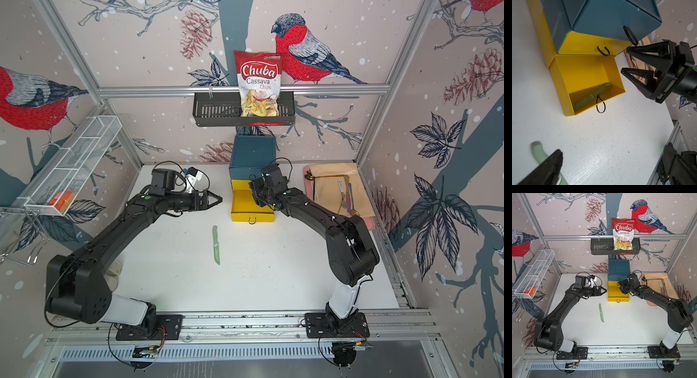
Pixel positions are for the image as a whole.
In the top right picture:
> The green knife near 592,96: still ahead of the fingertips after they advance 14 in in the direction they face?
Nope
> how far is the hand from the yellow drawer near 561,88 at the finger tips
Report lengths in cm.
19.8 cm
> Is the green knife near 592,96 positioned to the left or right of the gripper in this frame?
Left
